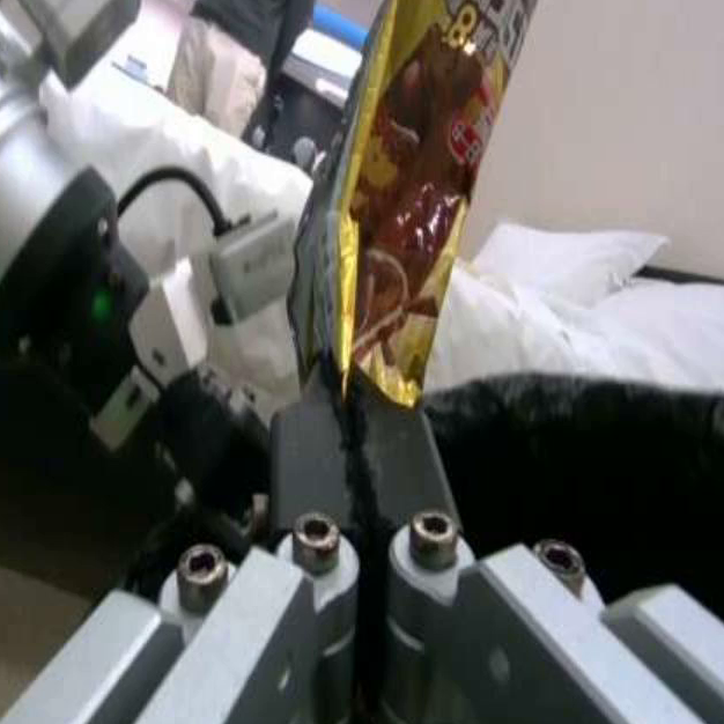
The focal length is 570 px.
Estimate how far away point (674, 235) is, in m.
1.447
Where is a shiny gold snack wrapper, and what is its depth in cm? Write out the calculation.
Pixel: (449, 36)
Endpoints: (343, 153), (471, 191)
Apparent span = √((471 - 343)² + (191 - 153)²) = 134 px
True span ≈ 3.6 cm
Depth = focal length · true span / apparent span = 570 · 3.6 / 134 = 15.3 cm
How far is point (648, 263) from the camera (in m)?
1.445
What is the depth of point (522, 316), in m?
0.737
